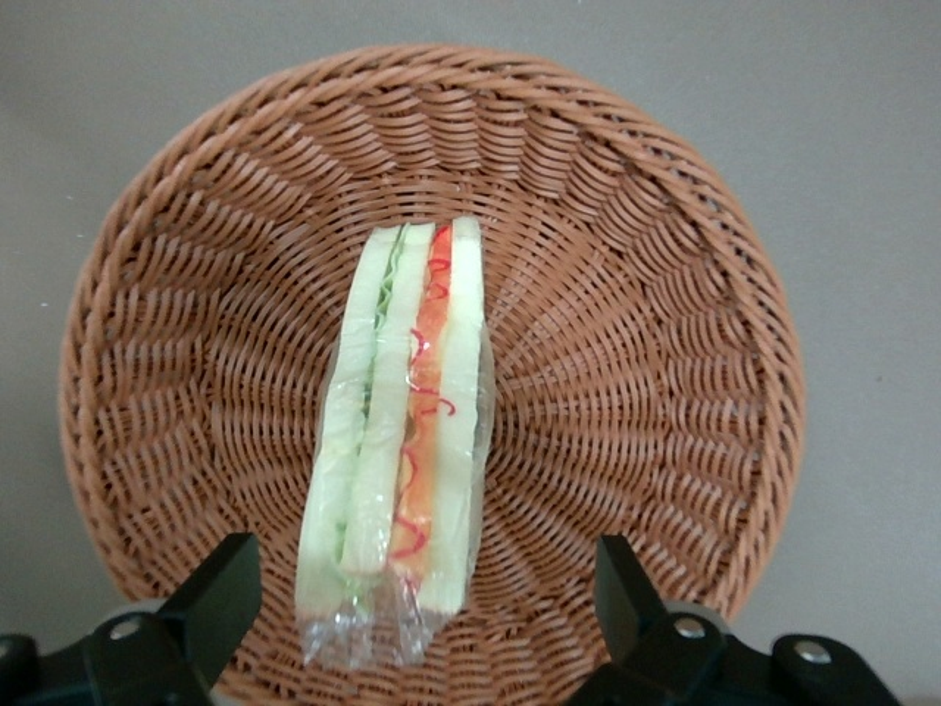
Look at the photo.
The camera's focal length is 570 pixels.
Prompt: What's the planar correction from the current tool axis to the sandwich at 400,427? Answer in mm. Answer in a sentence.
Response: To center the sandwich at 400,427 on the tool axis, the gripper moves 11 millimetres left and 29 millimetres up.

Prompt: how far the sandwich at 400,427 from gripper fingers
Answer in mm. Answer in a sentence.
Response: The distance separating the sandwich at 400,427 from the fingertips is 36 millimetres.

